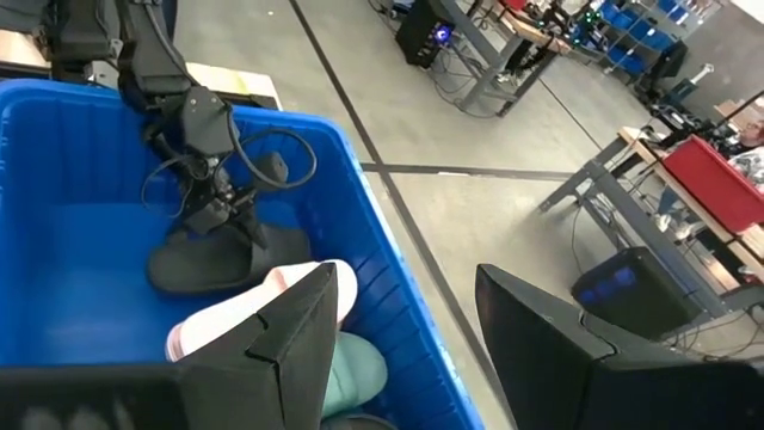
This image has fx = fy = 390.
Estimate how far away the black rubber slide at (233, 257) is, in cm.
58.4
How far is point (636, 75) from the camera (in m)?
5.90
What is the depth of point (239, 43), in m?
2.60
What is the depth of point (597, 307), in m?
2.48
